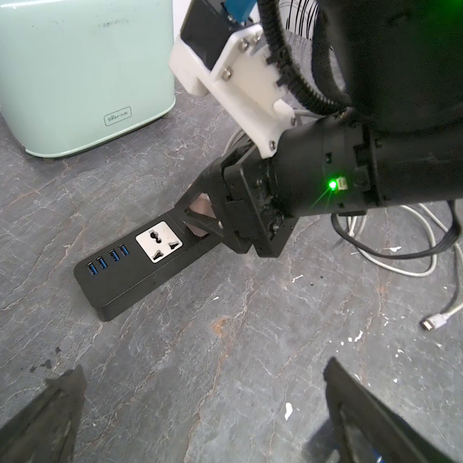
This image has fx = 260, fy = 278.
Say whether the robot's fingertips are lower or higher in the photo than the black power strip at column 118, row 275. Lower
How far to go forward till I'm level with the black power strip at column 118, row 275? 128 millimetres
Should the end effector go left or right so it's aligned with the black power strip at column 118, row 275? Left
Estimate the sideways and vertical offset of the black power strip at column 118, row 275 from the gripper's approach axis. 75 millimetres left and 47 millimetres down
